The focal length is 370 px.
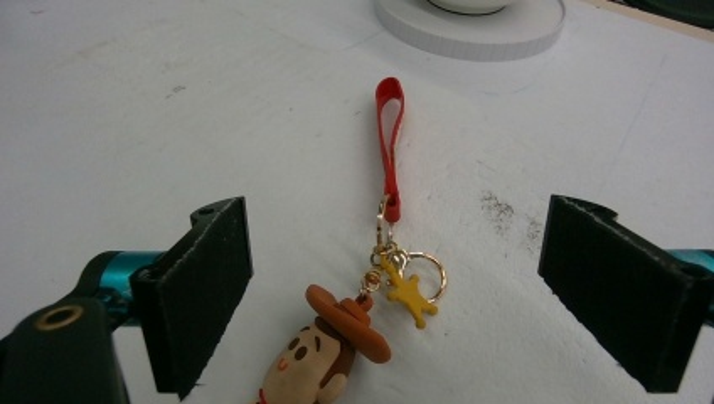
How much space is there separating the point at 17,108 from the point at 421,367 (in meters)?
0.292

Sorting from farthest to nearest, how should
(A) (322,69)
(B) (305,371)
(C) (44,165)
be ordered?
(A) (322,69), (C) (44,165), (B) (305,371)

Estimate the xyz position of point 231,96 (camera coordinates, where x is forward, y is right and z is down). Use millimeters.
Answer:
(247, -85, -71)

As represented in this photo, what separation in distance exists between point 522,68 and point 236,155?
223 millimetres

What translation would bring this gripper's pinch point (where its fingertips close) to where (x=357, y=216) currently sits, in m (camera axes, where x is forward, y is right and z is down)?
(0.078, -0.008, 0.001)

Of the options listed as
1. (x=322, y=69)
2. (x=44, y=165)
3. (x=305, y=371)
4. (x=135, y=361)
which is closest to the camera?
(x=305, y=371)

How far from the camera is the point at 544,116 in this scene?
24.5 centimetres

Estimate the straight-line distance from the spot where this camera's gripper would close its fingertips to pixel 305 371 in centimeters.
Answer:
5.7

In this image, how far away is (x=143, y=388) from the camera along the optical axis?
0.138 meters

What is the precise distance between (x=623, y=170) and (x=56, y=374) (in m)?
0.262

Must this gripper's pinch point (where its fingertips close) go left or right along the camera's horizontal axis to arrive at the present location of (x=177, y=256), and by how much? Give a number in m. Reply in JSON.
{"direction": "left", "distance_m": 0.043}

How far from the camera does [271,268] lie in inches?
6.71

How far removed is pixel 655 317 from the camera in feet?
0.216

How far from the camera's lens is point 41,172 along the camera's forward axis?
20.3cm

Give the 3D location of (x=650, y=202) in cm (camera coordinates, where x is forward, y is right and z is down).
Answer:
(19.9, 16.2, 0.1)

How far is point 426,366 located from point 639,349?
0.088m

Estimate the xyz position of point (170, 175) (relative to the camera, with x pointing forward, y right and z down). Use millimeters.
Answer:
(202, -103, -14)

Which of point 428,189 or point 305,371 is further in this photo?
point 428,189

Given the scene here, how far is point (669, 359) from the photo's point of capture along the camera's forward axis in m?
0.065

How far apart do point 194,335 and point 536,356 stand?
135mm

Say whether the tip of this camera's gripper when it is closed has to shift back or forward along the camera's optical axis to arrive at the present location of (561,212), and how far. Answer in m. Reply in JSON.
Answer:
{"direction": "back", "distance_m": 0.021}

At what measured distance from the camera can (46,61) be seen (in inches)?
10.69

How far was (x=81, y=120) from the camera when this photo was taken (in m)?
0.230

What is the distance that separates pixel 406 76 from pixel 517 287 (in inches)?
6.74

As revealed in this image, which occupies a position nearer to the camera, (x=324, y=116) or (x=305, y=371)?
(x=305, y=371)

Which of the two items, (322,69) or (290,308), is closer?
(290,308)

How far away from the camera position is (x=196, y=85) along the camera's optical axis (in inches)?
10.01
